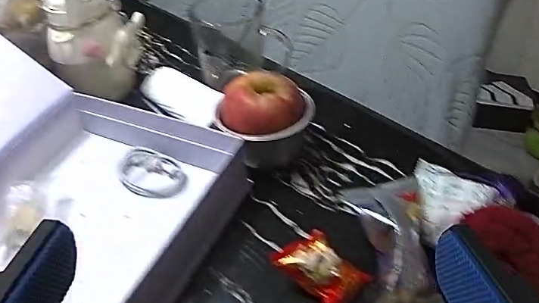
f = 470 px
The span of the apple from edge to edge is 8.1 centimeters.
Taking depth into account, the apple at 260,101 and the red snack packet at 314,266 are 16.2 centimeters apart.
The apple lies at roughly 42.9 centimeters from the camera.
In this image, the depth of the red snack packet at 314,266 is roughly 33.1 centimeters.
